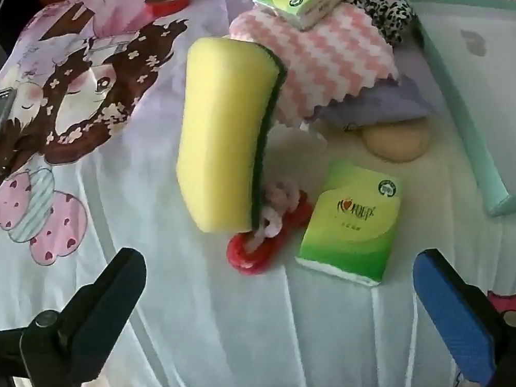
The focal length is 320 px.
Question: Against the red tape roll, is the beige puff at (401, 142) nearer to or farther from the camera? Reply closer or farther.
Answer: closer

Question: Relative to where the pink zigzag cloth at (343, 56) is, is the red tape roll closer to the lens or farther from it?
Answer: farther

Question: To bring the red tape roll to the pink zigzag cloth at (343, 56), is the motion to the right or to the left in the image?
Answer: right

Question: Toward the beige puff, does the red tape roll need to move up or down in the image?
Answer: down

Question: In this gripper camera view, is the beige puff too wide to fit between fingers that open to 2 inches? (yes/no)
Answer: no

